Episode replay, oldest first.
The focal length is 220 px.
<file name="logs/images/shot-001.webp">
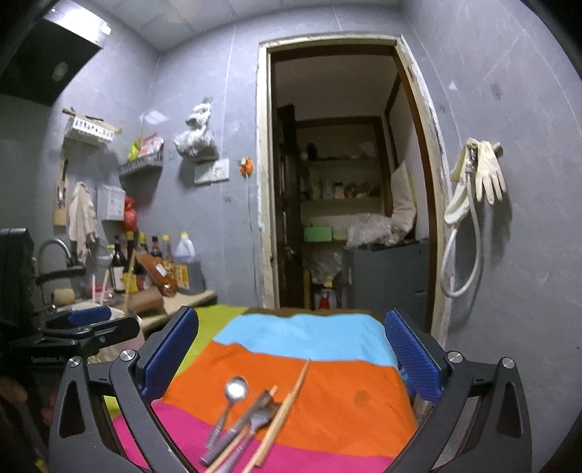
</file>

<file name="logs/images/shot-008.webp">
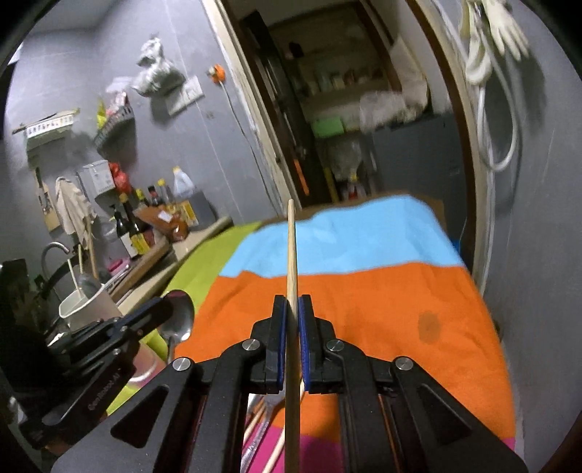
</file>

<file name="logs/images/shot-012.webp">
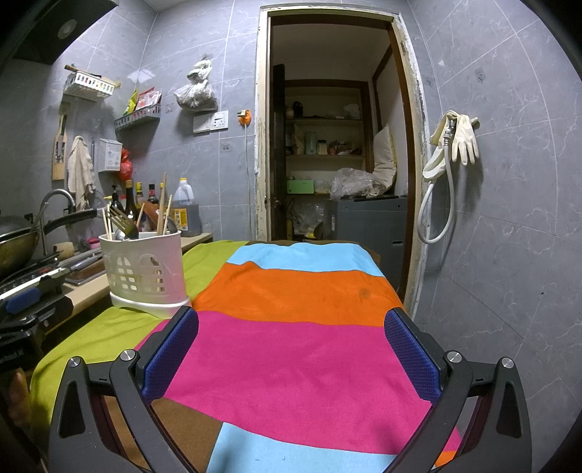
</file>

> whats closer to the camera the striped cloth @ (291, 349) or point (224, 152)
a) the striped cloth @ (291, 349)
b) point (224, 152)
a
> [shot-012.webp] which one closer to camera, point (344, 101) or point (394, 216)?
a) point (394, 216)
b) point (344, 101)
a
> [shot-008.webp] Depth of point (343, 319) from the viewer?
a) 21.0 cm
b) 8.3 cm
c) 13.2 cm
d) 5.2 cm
a
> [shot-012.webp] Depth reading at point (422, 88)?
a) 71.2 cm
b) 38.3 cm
a
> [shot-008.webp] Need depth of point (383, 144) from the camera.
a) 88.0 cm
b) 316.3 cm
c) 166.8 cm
a
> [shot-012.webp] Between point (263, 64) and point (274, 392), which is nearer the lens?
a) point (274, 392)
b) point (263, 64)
a
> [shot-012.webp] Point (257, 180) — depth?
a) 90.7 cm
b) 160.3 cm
a
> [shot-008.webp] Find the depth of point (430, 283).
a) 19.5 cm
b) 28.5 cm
a
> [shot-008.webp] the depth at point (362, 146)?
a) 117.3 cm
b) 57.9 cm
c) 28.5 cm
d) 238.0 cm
a
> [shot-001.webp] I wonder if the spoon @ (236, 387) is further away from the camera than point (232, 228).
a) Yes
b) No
b
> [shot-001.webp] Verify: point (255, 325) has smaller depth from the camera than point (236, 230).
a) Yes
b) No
a
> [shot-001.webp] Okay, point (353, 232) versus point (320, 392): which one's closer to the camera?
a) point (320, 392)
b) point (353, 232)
a
